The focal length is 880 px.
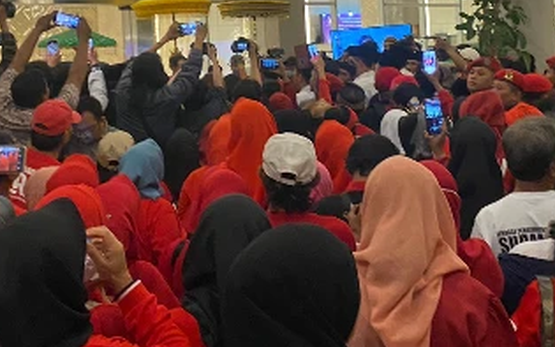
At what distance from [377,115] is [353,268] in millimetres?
4620

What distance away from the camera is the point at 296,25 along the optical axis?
42.1 feet

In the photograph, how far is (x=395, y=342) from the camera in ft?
6.91

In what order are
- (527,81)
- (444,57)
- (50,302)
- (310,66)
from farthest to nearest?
(444,57) → (310,66) → (527,81) → (50,302)

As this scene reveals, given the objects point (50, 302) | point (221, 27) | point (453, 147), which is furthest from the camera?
point (221, 27)

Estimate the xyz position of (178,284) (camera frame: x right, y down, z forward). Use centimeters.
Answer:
(-32, 35, 286)

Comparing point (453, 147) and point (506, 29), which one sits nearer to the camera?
point (453, 147)

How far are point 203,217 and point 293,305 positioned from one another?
834mm

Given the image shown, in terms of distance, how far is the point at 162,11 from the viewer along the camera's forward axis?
322 inches

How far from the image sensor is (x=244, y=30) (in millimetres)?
13594

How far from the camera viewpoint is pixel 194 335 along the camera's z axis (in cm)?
222

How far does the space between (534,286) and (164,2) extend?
6.31 meters

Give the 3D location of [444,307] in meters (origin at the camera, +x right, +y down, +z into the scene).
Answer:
(0.41, 0.32, 2.18)

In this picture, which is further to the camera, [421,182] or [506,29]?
[506,29]

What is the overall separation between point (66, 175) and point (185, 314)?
110 centimetres

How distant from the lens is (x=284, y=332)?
1.74 m

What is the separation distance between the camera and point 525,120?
321 cm

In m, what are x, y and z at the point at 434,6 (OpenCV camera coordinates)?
(2.98, -3.18, 16.64)

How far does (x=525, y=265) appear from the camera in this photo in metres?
2.67

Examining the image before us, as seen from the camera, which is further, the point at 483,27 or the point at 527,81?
the point at 483,27

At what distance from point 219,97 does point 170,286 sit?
10.8ft

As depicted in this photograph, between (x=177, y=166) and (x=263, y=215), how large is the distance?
7.67 ft

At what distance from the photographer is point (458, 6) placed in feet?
56.5
